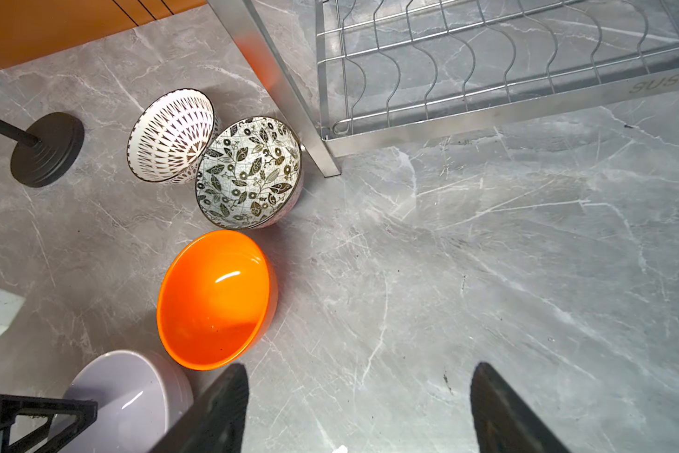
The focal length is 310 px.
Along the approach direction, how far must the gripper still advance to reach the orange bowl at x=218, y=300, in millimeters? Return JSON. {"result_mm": 176}
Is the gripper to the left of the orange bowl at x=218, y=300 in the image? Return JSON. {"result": false}
